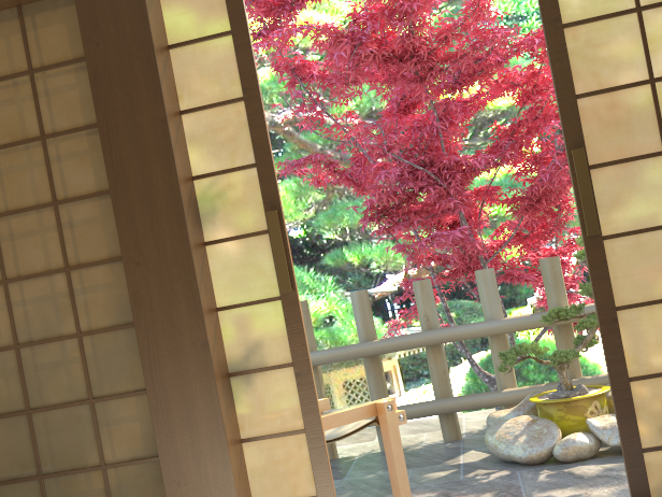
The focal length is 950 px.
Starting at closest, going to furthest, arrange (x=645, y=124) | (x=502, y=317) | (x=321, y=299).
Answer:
1. (x=645, y=124)
2. (x=502, y=317)
3. (x=321, y=299)

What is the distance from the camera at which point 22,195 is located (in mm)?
3545

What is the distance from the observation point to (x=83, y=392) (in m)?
3.50

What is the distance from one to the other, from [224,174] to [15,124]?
31.8 inches

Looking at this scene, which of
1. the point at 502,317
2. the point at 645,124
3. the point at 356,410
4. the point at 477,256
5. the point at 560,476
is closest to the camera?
the point at 645,124

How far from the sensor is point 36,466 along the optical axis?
139 inches

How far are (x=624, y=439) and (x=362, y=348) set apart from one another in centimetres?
274

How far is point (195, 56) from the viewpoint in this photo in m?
3.58

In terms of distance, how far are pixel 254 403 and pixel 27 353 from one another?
2.88ft

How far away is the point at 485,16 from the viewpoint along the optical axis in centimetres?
579

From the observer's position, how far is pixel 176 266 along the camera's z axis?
336cm

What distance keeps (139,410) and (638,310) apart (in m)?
1.82

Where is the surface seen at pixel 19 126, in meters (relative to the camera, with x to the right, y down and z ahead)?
(-1.17, -0.46, 3.55)

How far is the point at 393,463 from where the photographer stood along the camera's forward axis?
4217 mm

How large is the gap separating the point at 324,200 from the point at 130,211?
6243mm

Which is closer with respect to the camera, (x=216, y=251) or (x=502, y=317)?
(x=216, y=251)

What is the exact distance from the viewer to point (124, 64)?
3.40 m

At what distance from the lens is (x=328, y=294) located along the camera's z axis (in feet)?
31.3

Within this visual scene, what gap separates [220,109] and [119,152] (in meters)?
0.42

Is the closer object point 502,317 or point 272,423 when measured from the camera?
point 272,423

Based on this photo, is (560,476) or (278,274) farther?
(560,476)

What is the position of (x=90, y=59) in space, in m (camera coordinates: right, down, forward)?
(-0.86, -0.68, 3.42)

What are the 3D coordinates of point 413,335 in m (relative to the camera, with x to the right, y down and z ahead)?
(0.51, 0.54, 5.92)
